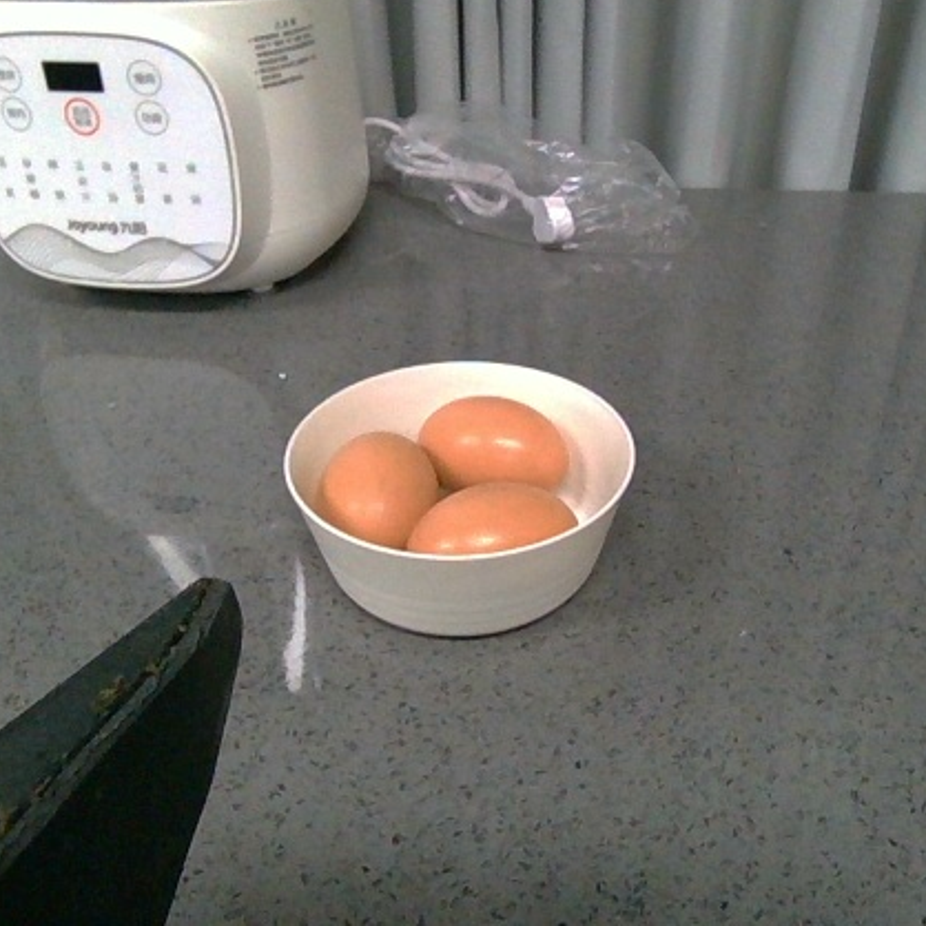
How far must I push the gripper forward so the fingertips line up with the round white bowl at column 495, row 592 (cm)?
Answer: Estimated 13.0 cm.
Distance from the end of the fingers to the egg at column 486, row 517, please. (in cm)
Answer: About 17.7 cm straight-line.
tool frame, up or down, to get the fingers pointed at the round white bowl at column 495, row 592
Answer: Go down.
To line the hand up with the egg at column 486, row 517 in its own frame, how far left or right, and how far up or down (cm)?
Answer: It's 1.6 cm left and 9.9 cm down.
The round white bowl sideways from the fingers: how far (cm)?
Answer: I'd say 1.3 cm left.
